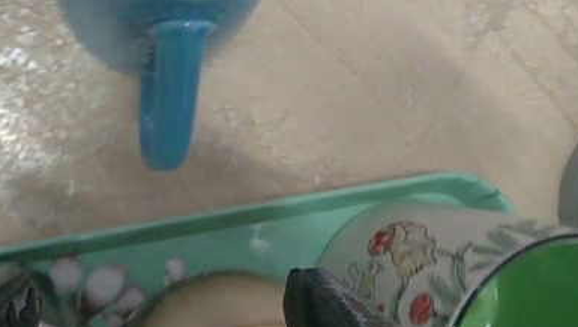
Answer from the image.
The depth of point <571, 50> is 14.2 inches.
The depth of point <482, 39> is 13.4 inches.
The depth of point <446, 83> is 13.2 inches.
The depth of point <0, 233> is 10.4 inches.
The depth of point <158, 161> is 9.3 inches.
